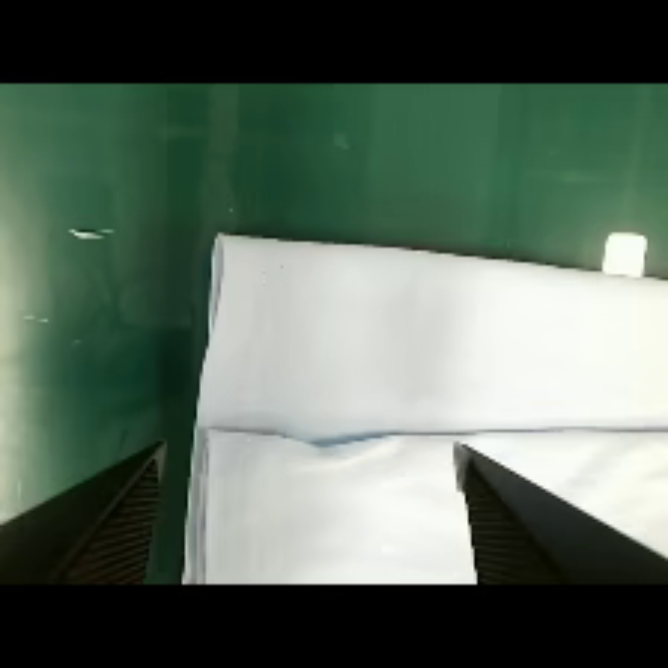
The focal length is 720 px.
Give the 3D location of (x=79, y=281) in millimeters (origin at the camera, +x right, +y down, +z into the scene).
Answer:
(-74, -20, 229)

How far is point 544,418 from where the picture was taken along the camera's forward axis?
28.9 centimetres

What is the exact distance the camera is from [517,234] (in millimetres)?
273

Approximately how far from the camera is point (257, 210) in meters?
0.24

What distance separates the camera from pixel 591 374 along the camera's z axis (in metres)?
0.29

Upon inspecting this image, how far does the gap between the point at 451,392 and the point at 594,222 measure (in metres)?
0.09

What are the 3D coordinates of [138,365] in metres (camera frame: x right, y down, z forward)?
(-0.058, 0.007, 0.239)

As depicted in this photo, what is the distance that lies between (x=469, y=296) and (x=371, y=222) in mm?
48

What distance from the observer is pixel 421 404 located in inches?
10.69

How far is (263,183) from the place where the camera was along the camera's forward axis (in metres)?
0.24

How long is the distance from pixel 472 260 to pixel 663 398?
4.38 inches

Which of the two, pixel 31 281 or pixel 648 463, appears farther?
pixel 648 463

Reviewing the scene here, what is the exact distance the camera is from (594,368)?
29.2 cm

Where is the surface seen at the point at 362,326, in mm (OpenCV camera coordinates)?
(18, -7, 259)

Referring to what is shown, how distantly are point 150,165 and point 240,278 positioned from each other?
46 millimetres

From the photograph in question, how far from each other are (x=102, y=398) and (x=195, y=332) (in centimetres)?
3.7

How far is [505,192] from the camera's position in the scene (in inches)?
10.56

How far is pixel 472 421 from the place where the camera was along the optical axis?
279 millimetres

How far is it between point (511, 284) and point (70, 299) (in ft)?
0.53
